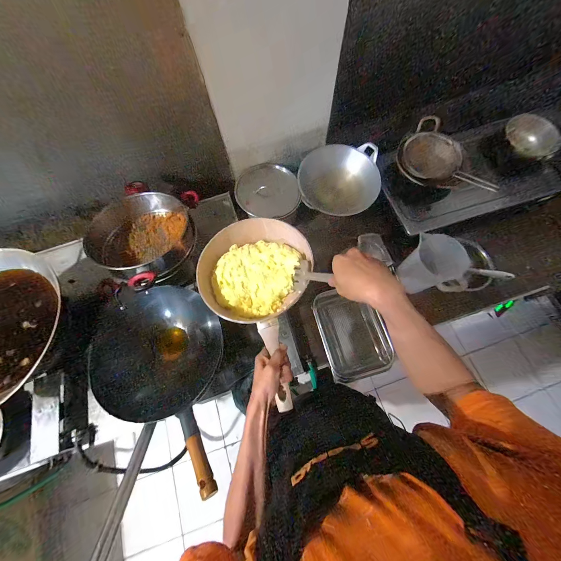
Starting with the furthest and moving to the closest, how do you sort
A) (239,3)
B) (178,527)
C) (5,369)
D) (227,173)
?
(178,527) → (227,173) → (5,369) → (239,3)

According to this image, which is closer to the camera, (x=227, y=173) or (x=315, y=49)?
(x=315, y=49)

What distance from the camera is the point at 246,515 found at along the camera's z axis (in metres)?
0.383

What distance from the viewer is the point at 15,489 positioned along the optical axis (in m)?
1.035

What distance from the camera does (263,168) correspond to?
87.7 cm

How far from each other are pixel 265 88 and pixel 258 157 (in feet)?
0.756

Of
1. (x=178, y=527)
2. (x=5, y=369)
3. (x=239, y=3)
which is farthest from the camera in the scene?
(x=178, y=527)

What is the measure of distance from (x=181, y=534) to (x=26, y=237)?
1.592 m

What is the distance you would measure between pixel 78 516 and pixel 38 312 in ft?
3.796

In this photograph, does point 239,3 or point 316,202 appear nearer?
point 239,3

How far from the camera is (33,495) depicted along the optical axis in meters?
1.082

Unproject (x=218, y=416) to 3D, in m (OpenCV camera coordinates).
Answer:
(-0.364, 0.790, 1.382)

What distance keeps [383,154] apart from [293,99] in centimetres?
37.8

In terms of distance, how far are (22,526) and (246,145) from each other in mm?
1889

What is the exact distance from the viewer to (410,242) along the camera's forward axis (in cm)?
83.9

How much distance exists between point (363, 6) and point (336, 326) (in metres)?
0.948

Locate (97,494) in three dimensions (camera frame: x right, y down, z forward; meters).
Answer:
(-0.955, 1.113, 1.235)

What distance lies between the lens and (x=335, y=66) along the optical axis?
72.6 centimetres

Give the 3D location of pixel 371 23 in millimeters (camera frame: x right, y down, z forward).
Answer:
(255, -716, 662)

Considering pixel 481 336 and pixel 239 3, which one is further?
pixel 481 336

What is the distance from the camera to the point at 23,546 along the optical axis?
104.0 centimetres

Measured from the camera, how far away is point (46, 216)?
1.003m

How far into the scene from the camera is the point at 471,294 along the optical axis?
2.434 ft
